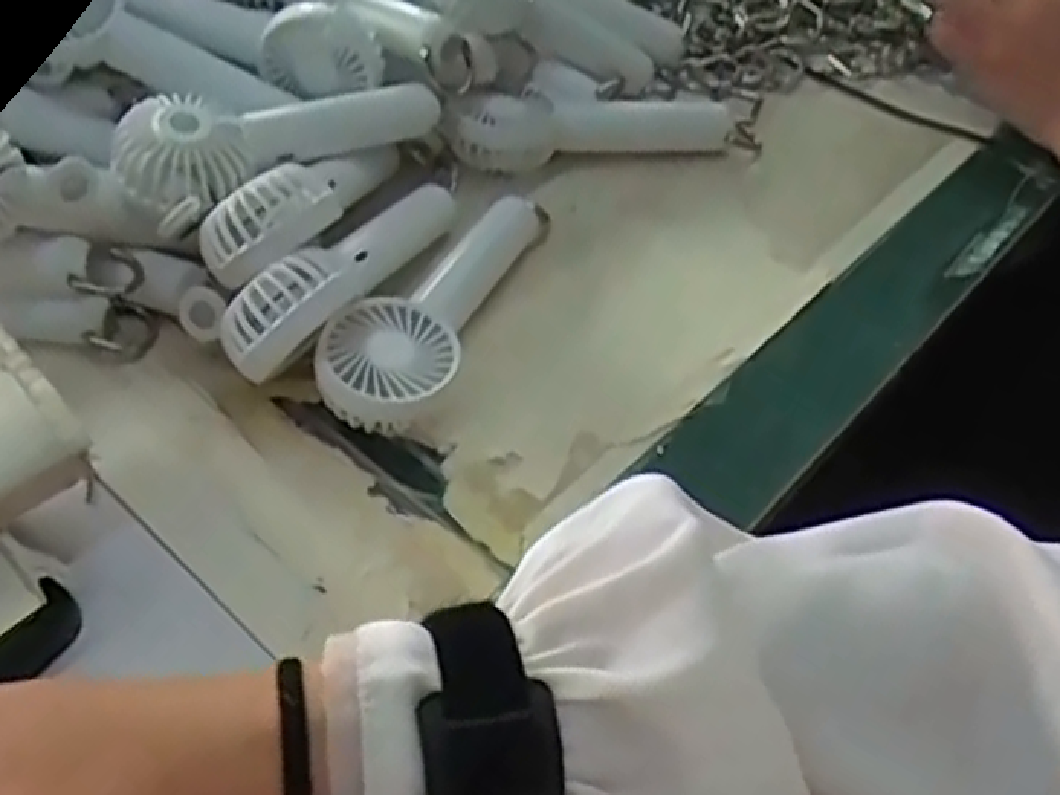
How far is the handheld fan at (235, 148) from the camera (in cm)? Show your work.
Edge pixels: (112, 138), (437, 123)
Real size ~ 14.3 cm
Apparent size = sqrt((437 - 112)**2 + (138 - 123)**2) = 325 px
Focal length ~ 1050 px
Depth = focal length * real size / apparent size = 1050 * 14.3 / 325 = 46.2 cm
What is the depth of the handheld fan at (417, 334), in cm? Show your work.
Edge pixels: (332, 411), (537, 206)
Real size ~ 12.7 cm
Apparent size = sqrt((537 - 332)**2 + (411 - 206)**2) = 290 px
Depth = focal length * real size / apparent size = 1050 * 12.7 / 290 = 46.0 cm
